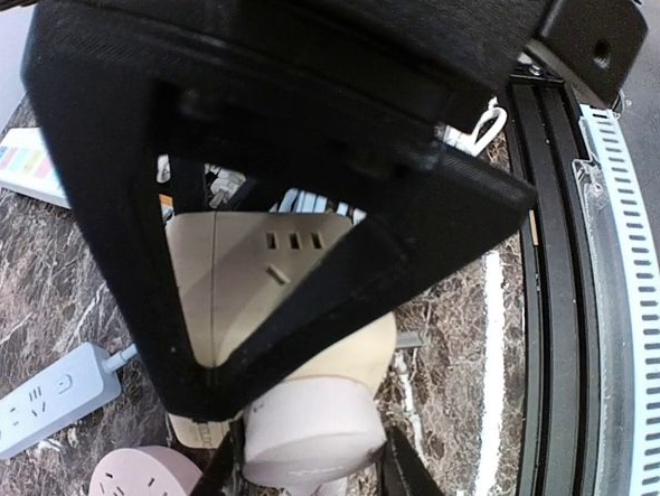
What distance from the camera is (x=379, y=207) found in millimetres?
49

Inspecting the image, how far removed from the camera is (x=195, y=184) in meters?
0.12

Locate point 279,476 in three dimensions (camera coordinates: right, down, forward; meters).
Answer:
(-0.012, 0.055, 0.080)

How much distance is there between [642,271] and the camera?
230 millimetres

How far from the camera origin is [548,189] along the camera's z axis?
27.2cm

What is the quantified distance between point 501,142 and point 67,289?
40.9cm

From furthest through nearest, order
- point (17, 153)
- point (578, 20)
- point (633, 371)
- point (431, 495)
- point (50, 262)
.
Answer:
point (17, 153)
point (50, 262)
point (633, 371)
point (431, 495)
point (578, 20)

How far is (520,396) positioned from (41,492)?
38.5cm

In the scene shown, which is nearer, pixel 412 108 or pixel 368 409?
pixel 412 108

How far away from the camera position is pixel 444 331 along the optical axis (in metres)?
0.24

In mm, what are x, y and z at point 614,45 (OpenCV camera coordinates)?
(33, -23, 31)

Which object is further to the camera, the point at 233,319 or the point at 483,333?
the point at 483,333

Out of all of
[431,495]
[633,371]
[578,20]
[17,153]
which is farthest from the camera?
[17,153]

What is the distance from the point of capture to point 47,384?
0.753 ft

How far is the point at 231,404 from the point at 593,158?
1.116ft

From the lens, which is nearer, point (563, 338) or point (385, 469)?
point (385, 469)

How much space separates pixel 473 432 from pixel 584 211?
0.19 m

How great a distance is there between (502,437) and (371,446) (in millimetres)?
179

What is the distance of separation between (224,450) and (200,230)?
0.06 metres

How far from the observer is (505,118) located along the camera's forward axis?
10.96 inches

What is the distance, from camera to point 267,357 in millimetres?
68

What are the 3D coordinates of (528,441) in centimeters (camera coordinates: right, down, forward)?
(12.8, 12.3, 20.2)

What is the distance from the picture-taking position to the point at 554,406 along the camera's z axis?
20.8cm
